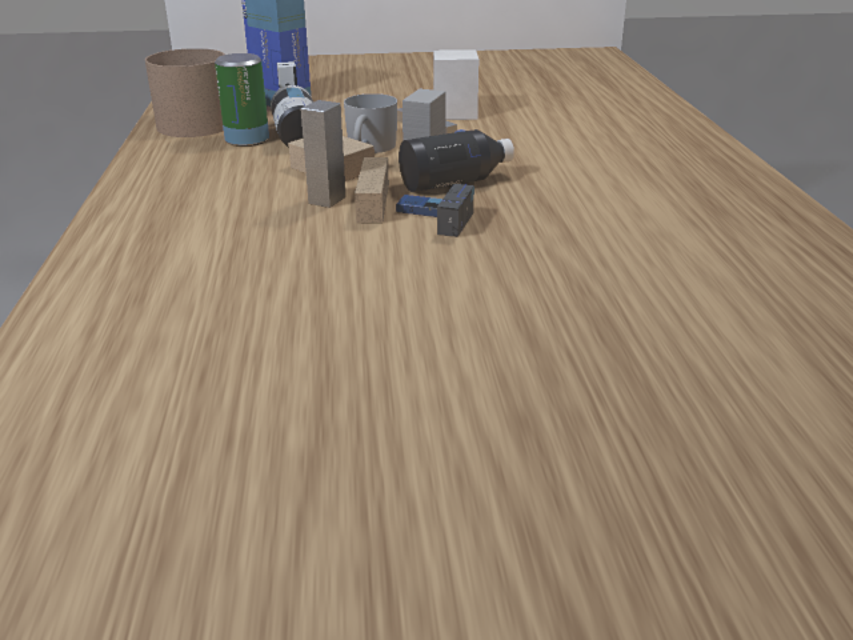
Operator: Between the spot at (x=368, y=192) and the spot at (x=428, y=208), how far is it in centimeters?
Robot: 7.7
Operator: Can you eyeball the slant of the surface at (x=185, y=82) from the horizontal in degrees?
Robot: 90
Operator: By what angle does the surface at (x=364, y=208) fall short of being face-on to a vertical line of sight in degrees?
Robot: 90
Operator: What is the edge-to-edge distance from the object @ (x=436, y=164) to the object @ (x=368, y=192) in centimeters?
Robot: 1.6
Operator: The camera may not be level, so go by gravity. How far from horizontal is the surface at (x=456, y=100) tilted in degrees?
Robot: 90
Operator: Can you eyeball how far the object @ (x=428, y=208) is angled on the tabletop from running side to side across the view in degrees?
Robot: 18
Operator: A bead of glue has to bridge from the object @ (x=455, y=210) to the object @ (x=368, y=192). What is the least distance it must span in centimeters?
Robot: 7.1
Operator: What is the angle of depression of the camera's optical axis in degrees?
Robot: 30
